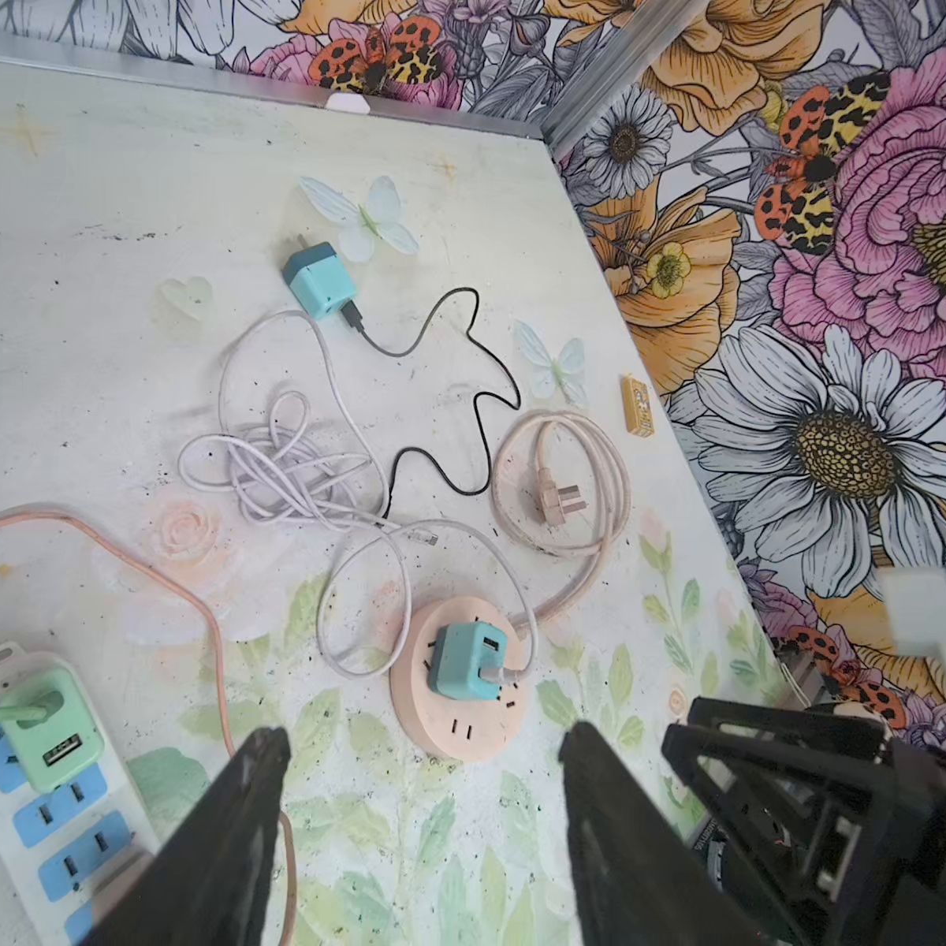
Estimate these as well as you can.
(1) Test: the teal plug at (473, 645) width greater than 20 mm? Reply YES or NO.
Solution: YES
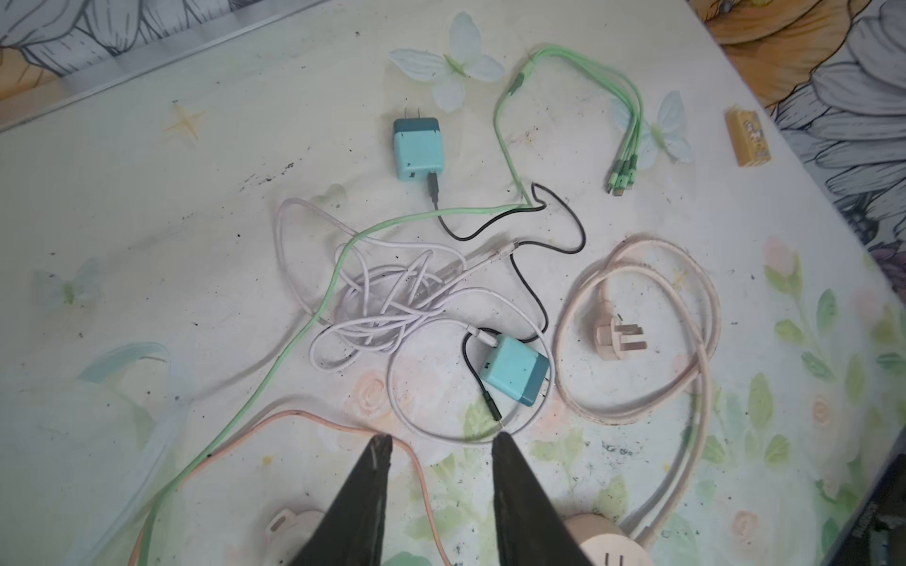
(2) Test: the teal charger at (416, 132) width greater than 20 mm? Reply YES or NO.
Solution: YES
